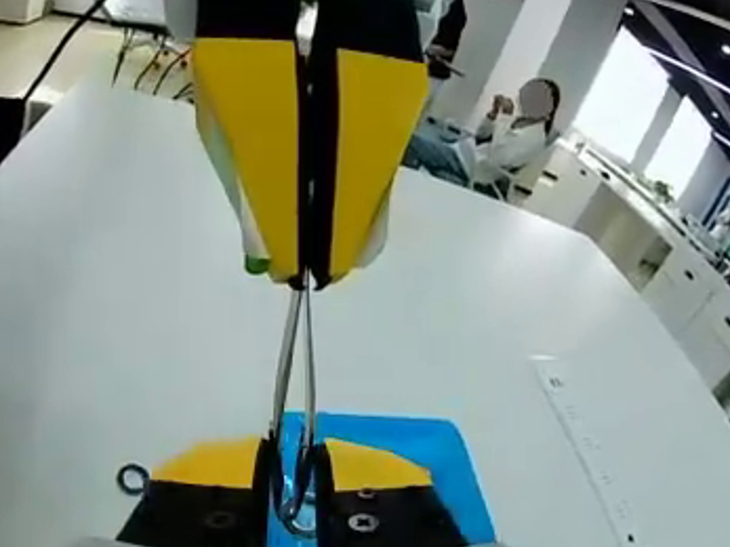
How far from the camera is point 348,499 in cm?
8.3

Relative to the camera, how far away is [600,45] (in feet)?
11.39

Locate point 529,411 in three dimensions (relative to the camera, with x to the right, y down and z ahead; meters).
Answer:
(0.162, 0.134, 0.398)

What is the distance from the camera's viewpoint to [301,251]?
0.08 metres

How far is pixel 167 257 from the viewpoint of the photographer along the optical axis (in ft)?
1.11

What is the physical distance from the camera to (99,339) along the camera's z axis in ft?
0.82

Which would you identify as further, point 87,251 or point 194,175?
point 194,175

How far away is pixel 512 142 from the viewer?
202.8 cm

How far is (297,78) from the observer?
78 millimetres

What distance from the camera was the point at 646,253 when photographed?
2.99m

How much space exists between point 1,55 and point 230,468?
3326 mm

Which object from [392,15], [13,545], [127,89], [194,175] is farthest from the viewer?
[127,89]

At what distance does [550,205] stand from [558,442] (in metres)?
3.05

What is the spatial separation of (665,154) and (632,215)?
10.444 ft

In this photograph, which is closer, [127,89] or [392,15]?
[392,15]

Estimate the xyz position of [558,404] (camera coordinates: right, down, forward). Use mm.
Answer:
(208, 140, 427)

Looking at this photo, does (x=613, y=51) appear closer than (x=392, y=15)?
No

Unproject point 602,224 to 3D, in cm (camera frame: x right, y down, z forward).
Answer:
(171.2, -31.5, 284.5)

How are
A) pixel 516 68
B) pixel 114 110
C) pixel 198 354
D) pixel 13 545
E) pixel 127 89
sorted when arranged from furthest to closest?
pixel 516 68, pixel 127 89, pixel 114 110, pixel 198 354, pixel 13 545

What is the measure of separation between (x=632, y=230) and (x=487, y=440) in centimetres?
319.2

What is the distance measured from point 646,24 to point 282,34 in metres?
5.57

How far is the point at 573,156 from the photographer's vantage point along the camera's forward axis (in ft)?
9.79

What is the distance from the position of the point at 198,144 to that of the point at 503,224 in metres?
0.55
